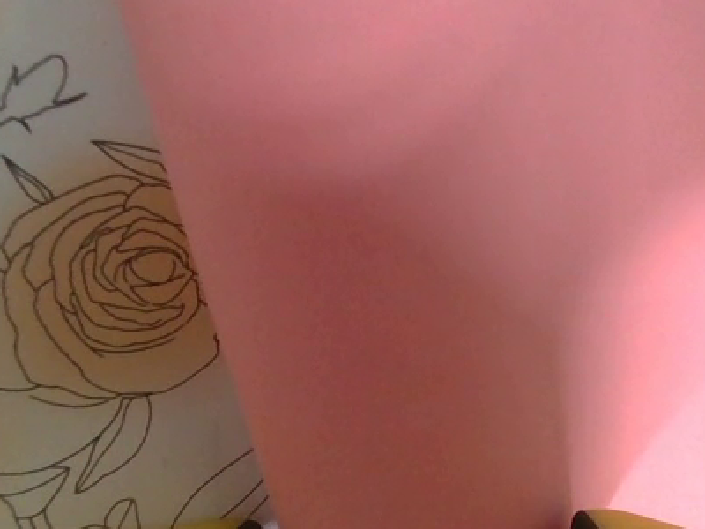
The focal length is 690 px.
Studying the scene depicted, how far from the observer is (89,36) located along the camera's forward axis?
7.4 cm

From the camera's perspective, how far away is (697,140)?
0.316ft

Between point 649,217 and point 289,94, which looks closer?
point 289,94

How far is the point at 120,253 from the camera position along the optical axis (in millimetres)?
79

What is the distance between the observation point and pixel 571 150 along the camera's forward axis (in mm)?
88

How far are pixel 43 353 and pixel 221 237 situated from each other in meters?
0.024

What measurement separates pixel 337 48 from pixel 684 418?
0.080 m

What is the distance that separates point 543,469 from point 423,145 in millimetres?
50

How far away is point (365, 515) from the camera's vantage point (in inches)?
3.48

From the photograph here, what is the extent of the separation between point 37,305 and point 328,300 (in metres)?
0.032

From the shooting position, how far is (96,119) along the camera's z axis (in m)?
0.075

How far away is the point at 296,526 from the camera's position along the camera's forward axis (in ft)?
0.292

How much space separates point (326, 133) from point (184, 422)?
39 millimetres

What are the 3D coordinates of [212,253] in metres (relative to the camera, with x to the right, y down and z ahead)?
(-0.016, -0.001, 0.079)

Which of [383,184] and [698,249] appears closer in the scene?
[383,184]

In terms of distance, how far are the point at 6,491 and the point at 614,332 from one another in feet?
0.268

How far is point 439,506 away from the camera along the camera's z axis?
91 millimetres

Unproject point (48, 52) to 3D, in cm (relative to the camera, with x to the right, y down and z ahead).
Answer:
(-3.1, -2.2, 7.3)

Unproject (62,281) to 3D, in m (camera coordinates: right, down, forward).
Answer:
(-0.032, 0.002, 0.078)

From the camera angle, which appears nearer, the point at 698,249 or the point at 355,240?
the point at 355,240

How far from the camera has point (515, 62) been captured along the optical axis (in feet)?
0.271
